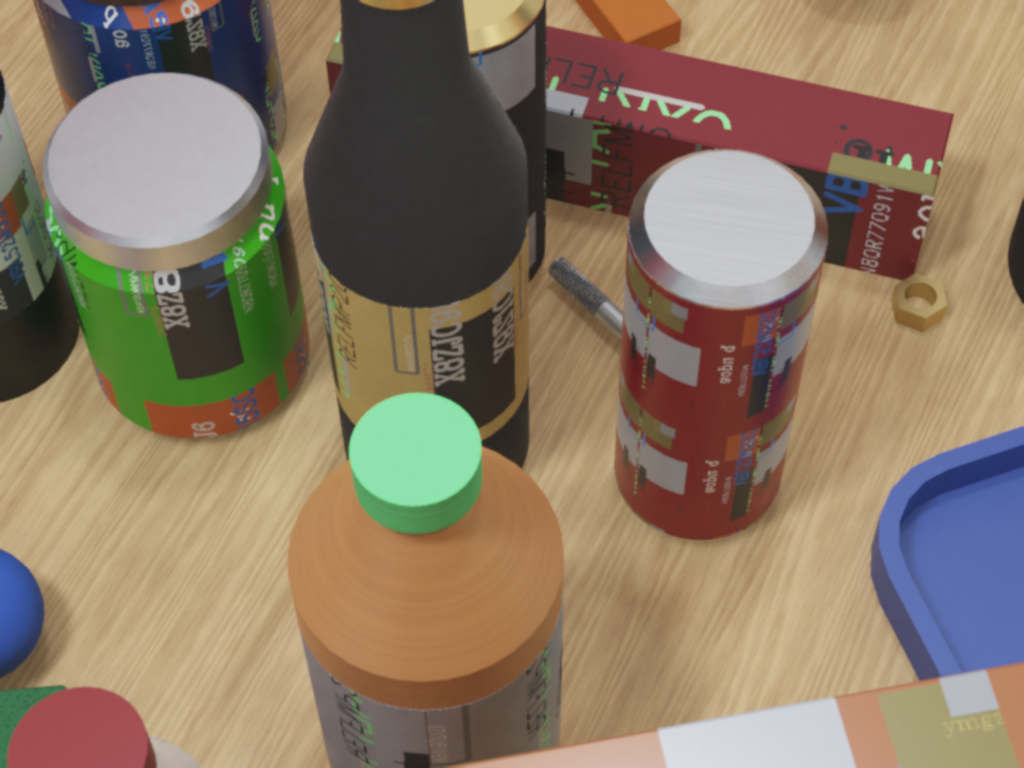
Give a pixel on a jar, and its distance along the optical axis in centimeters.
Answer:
[178,253], 58.0 centimeters

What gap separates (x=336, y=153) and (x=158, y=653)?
183mm

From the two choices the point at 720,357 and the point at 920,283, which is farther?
the point at 920,283

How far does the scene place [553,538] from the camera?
0.505m

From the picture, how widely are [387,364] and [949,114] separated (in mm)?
219

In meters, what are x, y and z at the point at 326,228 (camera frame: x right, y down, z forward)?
(-0.049, -0.041, 0.537)

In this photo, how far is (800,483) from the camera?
0.651 m

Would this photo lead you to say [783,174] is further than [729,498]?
No

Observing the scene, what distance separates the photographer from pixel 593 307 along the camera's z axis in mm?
678

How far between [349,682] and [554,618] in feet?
0.174

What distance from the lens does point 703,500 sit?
614 millimetres

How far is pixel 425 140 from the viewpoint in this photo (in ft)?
1.672

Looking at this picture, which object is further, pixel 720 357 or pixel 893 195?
pixel 893 195

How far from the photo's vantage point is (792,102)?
0.675 meters

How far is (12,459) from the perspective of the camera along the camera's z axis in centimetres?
66.0

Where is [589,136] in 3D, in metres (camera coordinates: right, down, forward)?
(0.026, -0.082, 0.680)

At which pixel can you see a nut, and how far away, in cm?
(923,291), 68.7 cm

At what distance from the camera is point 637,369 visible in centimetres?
57.7

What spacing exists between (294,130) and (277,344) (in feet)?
0.404
